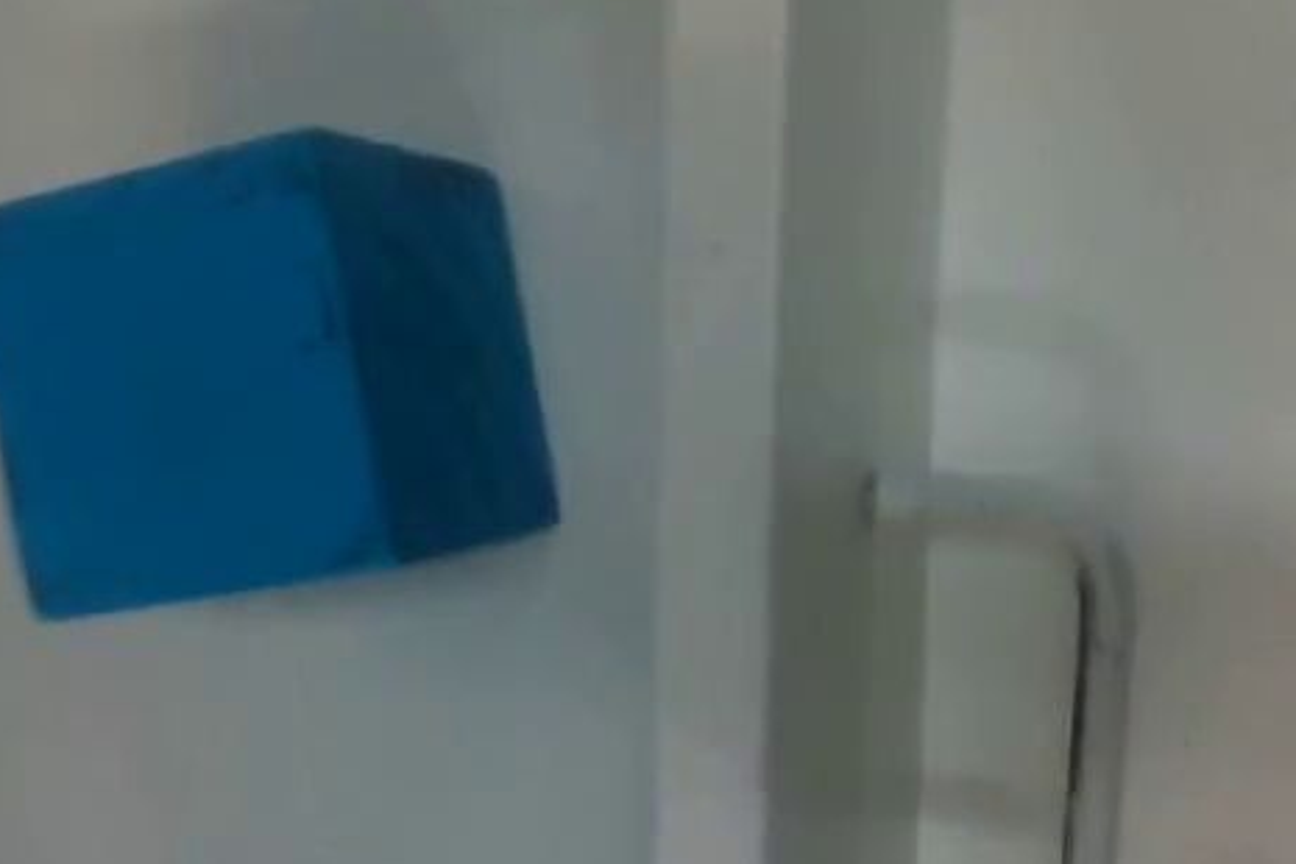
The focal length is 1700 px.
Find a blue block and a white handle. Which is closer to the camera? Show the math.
Blue block: pixel (257, 360), depth ≈ 20.2 cm
White handle: pixel (951, 508), depth ≈ 22.4 cm
Compare the depths: 20.2 < 22.4
Closer to the camera: blue block
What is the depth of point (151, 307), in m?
0.206
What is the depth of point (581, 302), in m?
0.246
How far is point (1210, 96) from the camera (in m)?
0.204
